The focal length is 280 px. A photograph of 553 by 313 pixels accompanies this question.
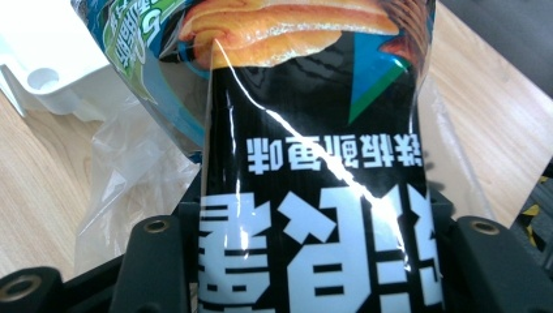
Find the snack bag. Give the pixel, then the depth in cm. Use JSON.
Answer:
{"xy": [313, 131], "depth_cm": 6.5}

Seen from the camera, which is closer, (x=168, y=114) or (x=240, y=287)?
(x=240, y=287)

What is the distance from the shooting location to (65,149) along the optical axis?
222 mm

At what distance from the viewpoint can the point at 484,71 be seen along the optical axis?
0.357 meters

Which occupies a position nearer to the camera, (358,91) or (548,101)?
(358,91)

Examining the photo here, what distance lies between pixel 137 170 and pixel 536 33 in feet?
6.497

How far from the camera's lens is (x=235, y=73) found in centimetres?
6.6

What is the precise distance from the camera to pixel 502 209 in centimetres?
28.2

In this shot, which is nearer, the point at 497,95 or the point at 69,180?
the point at 69,180

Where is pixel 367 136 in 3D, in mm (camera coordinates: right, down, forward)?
(21, -5, 65)

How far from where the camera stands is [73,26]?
0.584ft

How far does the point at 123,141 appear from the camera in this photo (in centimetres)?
22.7

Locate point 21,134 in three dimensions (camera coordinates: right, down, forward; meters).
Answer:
(-0.199, -0.017, 0.220)

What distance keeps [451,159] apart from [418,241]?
0.172 meters

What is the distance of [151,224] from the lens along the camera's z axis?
0.074m

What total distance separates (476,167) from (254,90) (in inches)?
12.42

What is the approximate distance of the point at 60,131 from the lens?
0.227 m
